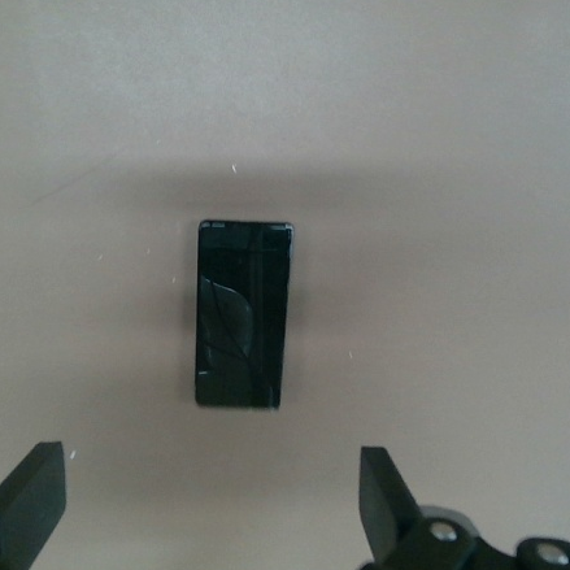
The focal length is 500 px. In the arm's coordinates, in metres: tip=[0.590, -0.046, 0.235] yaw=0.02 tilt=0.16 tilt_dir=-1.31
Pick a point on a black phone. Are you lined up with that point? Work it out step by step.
Black phone: at (242, 256)
Where the gripper would land: (221, 272)
Gap right in the image ~ 0.016 m
Gap up in the image ~ 0.013 m
Image right, in the arm's axes = (cos(yaw), sin(yaw)) = (cos(0.02), sin(0.02)) = (1.000, 0.020)
Image up, in the arm's axes = (-sin(yaw), cos(yaw)) = (-0.020, 1.000)
Move = gap right * image right + gap up * image up = 0.016 * (1.000, 0.020) + 0.013 * (-0.020, 1.000) = (0.016, 0.013) m
New position = tip + move = (0.590, -0.046) + (0.016, 0.013) = (0.606, -0.033) m
Length of the move = sqrt(0.016**2 + 0.013**2) = 0.021 m
Lined up (within 0.02 m)? 0.021 >= 0.02, so no
